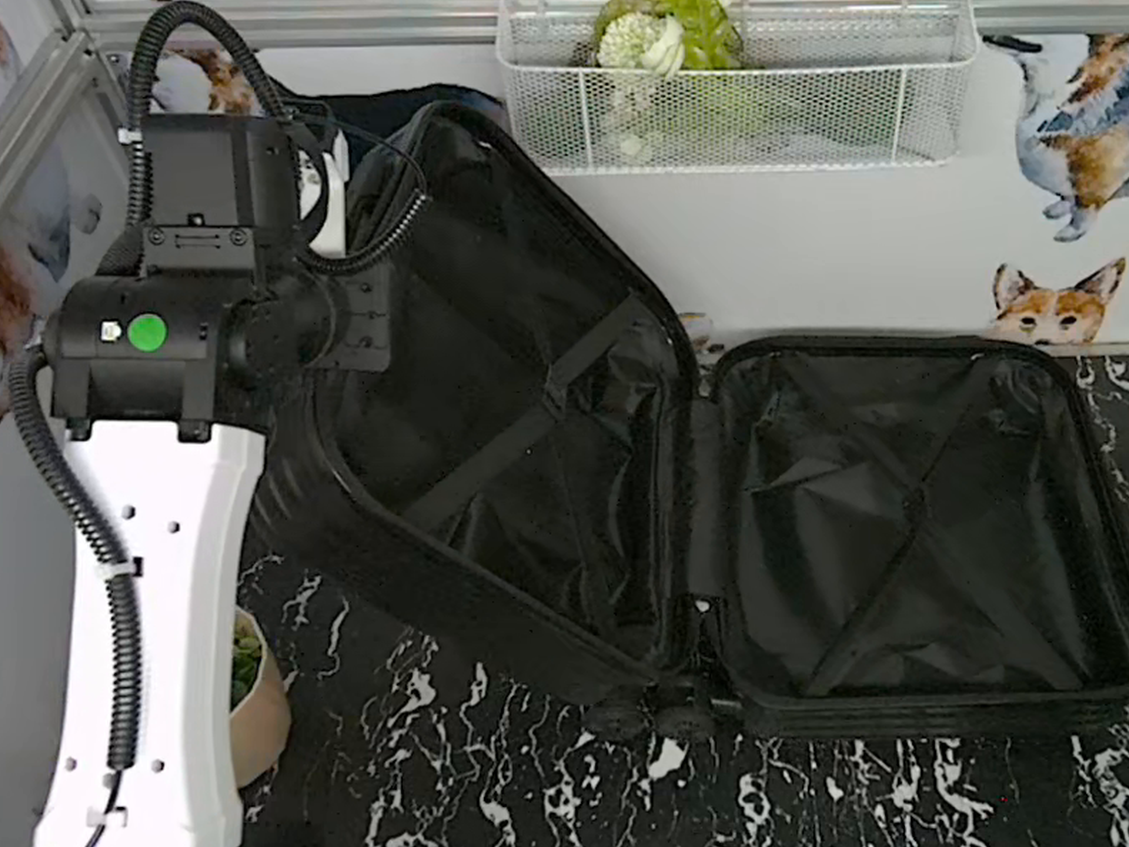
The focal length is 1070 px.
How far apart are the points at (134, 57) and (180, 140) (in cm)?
4.3
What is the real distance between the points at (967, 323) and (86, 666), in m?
1.030
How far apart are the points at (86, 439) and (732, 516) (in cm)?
69.2
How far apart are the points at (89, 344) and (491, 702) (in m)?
0.604
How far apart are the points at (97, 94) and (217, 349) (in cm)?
71.1
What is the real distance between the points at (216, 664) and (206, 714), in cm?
2.0
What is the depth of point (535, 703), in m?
0.968
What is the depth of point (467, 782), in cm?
92.1
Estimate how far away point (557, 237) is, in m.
0.989
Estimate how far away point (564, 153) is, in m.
0.916
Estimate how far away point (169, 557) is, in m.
0.423
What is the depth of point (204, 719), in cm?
44.2
